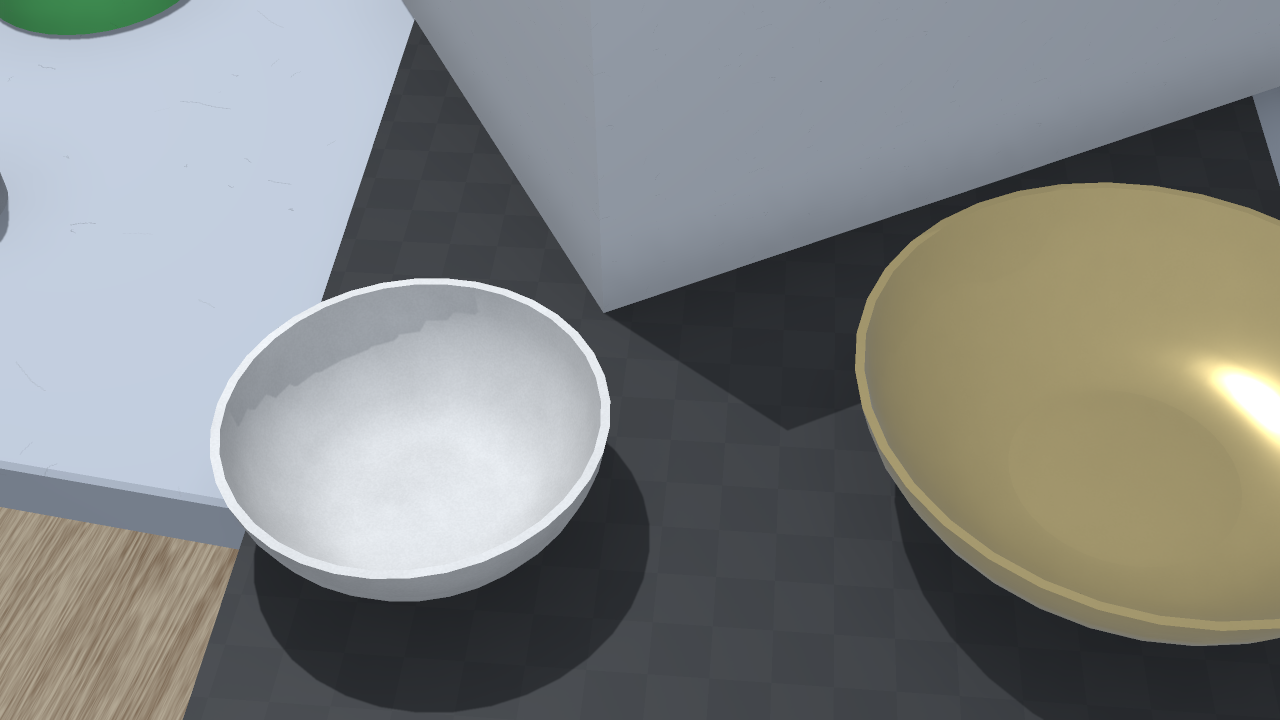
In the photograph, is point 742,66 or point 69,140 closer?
point 742,66

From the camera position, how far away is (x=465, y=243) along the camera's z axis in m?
0.61

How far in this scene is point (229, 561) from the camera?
1.38 metres

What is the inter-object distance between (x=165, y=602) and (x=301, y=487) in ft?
2.97

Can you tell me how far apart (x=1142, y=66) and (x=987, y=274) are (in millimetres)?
139

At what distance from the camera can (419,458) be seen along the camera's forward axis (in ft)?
1.74

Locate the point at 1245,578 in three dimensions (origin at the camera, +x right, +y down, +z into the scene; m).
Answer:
(0.192, 0.069, 0.488)

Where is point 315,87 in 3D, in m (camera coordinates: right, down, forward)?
(-0.145, -0.122, 0.687)

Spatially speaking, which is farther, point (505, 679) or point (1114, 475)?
point (1114, 475)

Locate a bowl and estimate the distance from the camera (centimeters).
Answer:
(1092, 403), 54.3 centimeters

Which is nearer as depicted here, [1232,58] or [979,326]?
[979,326]

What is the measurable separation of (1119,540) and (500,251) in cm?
25.8

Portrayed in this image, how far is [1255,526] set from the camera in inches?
19.84

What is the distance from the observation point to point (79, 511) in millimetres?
549

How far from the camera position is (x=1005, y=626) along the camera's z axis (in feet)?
1.59

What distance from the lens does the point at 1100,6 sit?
58.9cm

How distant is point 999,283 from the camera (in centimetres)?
55.4

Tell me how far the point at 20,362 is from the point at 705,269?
0.850 ft
